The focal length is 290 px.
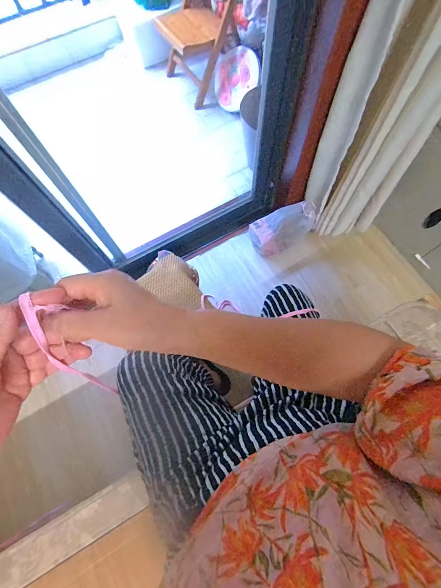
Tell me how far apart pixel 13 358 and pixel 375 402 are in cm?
31.1

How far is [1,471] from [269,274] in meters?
1.085

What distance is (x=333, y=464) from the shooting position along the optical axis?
0.881ft

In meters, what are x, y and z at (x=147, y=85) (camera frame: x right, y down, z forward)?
(-0.449, -1.283, 1.758)

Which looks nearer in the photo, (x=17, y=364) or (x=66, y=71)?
(x=17, y=364)

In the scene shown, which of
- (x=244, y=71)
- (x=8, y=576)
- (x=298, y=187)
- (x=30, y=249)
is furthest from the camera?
(x=244, y=71)

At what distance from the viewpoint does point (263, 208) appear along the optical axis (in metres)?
1.145

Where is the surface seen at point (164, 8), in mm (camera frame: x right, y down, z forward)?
(-304, -1560, 1562)

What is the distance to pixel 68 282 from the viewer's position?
0.256 meters

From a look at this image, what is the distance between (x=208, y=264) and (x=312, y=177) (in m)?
0.482

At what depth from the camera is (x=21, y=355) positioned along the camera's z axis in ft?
0.835

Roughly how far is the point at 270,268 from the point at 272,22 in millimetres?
703

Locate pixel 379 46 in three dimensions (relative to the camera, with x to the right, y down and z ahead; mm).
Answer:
(313, -487, 562)

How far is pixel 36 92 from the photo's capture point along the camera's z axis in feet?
6.001

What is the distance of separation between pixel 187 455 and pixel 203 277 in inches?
29.77

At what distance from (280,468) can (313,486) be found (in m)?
0.047

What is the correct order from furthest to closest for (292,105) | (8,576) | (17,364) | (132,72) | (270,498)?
1. (132,72)
2. (292,105)
3. (8,576)
4. (270,498)
5. (17,364)

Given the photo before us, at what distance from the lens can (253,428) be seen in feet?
1.438

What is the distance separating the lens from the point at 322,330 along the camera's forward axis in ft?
0.915

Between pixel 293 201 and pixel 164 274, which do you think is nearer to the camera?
pixel 164 274

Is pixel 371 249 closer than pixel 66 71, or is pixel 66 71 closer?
pixel 371 249

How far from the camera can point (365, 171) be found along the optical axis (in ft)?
2.694

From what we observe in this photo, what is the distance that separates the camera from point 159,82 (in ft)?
5.571
